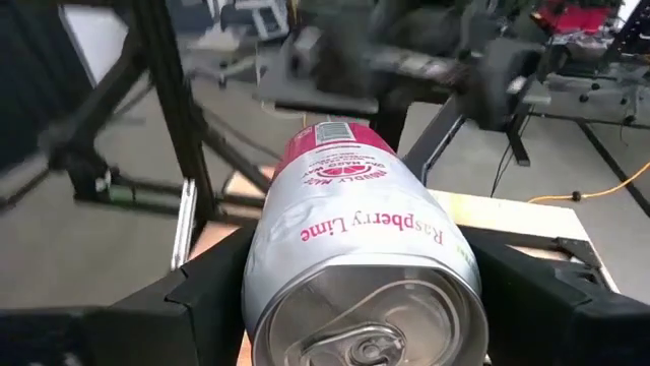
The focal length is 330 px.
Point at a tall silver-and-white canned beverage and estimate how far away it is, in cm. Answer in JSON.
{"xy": [362, 280], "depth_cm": 6.9}
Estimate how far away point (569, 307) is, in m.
0.061
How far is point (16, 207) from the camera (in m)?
1.747
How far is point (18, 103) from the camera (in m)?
1.803
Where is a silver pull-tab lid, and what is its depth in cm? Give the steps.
Location: (369, 346)
Edge pixels: (307, 345), (403, 345)
Size in the image = 403 − 307 = 96 px
Actual size ≈ 2.2 cm
Depth = focal length × actual size / size in the image = 330 × 2.2 / 96 = 7.6 cm
